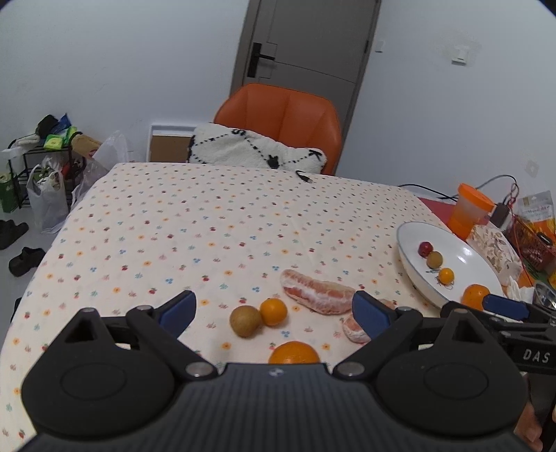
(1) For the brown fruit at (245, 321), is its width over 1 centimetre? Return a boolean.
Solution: true
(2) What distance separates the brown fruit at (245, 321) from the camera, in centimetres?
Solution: 20.0 centimetres
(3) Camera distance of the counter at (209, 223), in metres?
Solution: 0.334 metres
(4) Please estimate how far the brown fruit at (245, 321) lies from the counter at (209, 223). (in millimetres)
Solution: 171 millimetres
